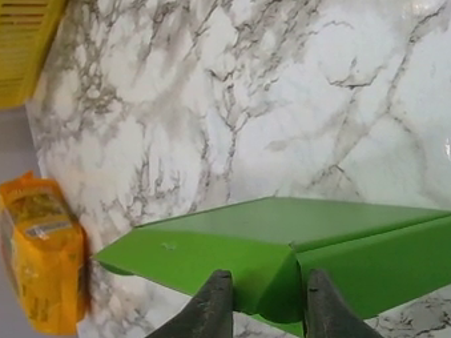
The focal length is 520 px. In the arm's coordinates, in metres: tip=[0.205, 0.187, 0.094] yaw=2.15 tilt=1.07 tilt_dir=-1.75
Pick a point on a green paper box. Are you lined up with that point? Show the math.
Green paper box: pixel (387, 256)
Going straight down, the gripper lands at: (273, 284)
Error right in the image: about 0.006 m
Error up in the image: about 0.002 m
Image right, in the arm's axes = (cos(yaw), sin(yaw)) = (cos(2.15), sin(2.15)) = (-0.547, 0.837)
Image up, in the arm's axes = (-sin(yaw), cos(yaw)) = (-0.837, -0.547)
Move = error right * image right + error up * image up = 0.006 * (-0.547, 0.837) + 0.002 * (-0.837, -0.547) = (-0.005, 0.004) m
Goal = tip + move = (0.205, 0.187) + (-0.005, 0.004) = (0.200, 0.191) m
Distance to move = sqrt((-0.005)^2 + 0.004^2) = 0.006 m
Lined up (within 0.02 m)? 0.006 < 0.02, so yes
